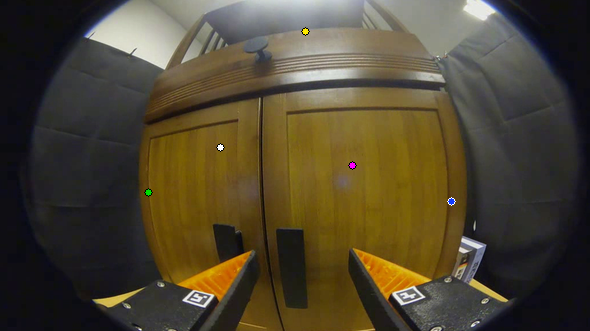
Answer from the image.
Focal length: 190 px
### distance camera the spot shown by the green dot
Around 26.2 centimeters

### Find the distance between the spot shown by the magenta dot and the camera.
Around 20.9 centimeters

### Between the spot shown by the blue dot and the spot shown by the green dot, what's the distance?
Around 49.1 centimeters

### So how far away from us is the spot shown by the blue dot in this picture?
Around 17.7 centimeters

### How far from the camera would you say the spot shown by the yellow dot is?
Around 24.8 centimeters

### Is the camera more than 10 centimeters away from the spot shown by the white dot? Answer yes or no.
Yes

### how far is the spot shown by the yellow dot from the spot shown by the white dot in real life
Around 27.3 centimeters

